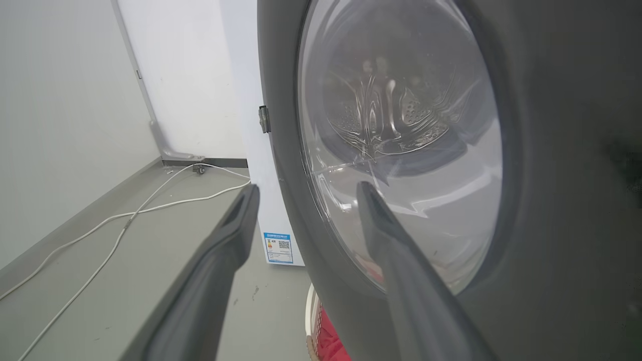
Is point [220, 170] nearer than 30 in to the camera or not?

no

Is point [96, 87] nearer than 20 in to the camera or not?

no

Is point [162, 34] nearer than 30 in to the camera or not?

no

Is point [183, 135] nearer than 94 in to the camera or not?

yes

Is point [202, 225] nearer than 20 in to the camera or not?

no

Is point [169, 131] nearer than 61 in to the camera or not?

yes

